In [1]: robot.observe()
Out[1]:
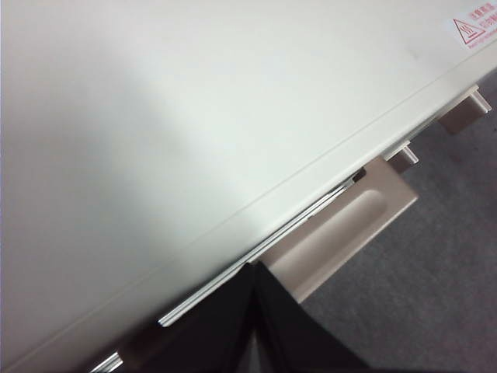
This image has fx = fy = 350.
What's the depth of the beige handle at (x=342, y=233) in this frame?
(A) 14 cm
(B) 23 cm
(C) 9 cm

A

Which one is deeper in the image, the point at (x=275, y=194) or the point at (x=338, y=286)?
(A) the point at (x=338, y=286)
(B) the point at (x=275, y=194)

A

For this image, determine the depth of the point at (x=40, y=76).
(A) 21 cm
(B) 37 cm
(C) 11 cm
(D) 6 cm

C

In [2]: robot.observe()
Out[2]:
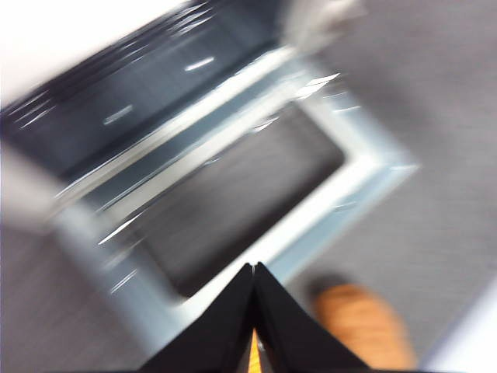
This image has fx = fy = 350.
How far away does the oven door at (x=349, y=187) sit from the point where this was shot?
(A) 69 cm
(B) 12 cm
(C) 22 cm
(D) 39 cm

D

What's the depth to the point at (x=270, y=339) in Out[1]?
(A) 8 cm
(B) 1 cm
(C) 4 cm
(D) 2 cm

A

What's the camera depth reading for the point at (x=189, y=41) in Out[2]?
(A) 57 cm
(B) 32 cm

B

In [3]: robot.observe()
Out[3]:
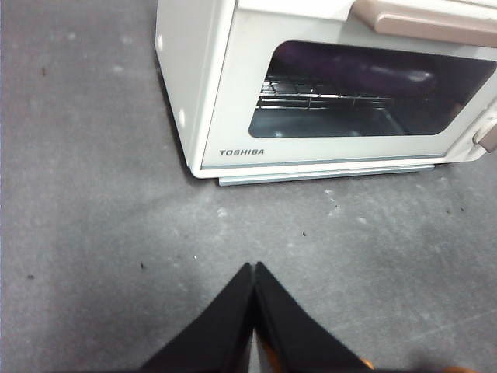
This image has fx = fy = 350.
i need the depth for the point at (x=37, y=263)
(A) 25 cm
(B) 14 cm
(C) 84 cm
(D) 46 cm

A

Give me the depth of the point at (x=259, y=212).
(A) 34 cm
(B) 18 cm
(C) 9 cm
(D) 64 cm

A

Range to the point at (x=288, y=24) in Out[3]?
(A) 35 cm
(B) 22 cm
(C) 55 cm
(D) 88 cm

B

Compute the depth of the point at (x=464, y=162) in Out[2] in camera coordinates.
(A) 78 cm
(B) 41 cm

B

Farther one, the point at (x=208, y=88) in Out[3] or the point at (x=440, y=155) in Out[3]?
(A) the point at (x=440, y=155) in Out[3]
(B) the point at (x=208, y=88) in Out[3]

A

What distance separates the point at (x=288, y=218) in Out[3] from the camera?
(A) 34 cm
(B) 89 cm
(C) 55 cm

A

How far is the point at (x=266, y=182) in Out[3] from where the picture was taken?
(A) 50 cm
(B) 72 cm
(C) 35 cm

C

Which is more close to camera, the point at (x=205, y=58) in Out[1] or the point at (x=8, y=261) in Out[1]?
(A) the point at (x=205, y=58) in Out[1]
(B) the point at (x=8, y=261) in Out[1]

B

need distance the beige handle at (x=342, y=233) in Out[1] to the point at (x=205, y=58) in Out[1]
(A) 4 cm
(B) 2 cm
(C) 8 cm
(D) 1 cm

C

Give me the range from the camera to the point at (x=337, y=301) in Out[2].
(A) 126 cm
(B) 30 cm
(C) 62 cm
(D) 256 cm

B

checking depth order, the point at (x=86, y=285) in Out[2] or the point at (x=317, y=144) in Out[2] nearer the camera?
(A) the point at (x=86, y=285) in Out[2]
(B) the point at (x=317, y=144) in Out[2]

A

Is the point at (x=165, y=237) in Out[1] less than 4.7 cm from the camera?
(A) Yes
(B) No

B

